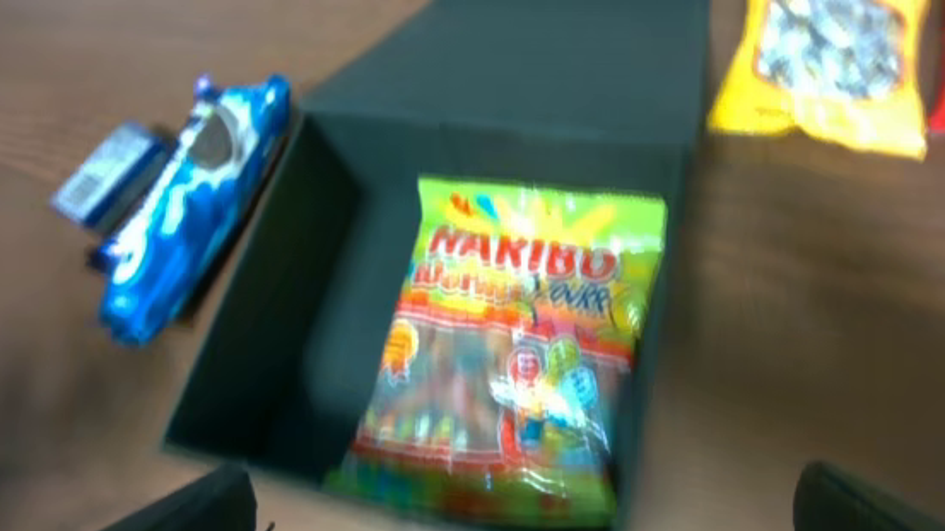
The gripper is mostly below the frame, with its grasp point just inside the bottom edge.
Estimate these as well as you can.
The lateral offset of the yellow packet at (822, 69) from the gripper fingertips is 6.8 inches right.
The fingertips would draw even with the yellow packet at (822, 69) after a forward move of 10.6 inches.
